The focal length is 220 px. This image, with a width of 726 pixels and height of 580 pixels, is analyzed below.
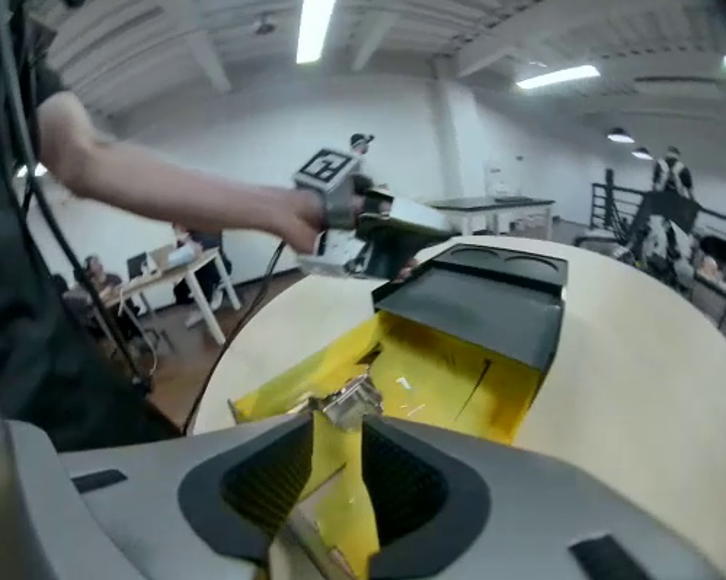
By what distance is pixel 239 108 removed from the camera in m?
2.004

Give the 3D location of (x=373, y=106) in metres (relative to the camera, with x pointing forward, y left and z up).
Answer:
(2.506, -0.183, 2.479)

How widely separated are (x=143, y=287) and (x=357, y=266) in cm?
202.8

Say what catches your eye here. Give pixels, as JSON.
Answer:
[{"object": "container", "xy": [332, 493]}]

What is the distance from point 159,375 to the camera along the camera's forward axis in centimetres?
137.8

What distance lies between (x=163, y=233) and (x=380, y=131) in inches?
129.94

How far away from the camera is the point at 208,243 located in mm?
2240

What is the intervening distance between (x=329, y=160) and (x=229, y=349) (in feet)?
1.155

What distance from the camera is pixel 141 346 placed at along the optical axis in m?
1.780

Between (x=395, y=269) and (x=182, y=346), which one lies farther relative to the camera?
(x=182, y=346)

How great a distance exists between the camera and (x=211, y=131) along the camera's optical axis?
6.601ft

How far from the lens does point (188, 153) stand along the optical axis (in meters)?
2.019

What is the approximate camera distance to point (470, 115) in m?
2.723

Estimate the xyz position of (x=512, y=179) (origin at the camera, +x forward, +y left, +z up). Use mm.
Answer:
(3465, -2786, 2048)

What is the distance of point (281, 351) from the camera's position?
329 mm

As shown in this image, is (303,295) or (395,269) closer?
(395,269)

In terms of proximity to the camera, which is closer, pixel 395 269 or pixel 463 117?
pixel 395 269

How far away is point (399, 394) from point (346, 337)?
0.301 feet
